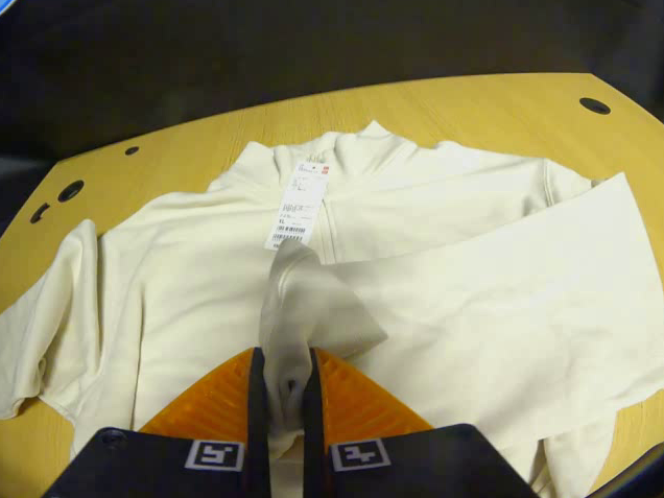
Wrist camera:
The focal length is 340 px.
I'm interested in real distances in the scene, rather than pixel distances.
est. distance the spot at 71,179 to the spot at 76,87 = 0.182m
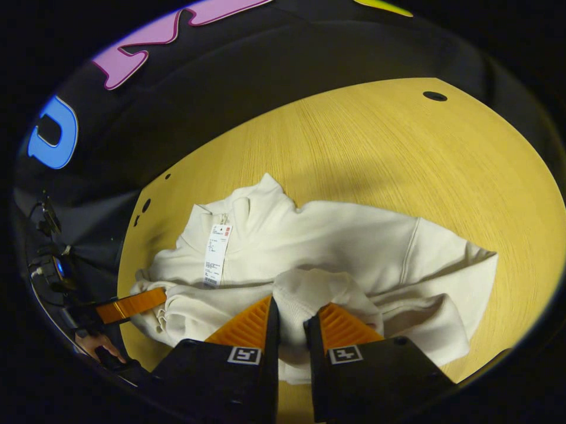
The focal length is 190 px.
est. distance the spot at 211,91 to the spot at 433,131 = 0.448m
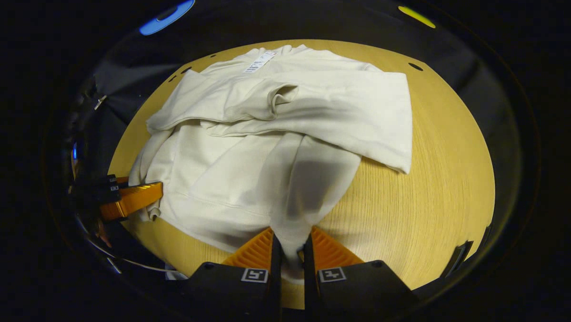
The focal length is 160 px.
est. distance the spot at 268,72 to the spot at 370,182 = 0.291m
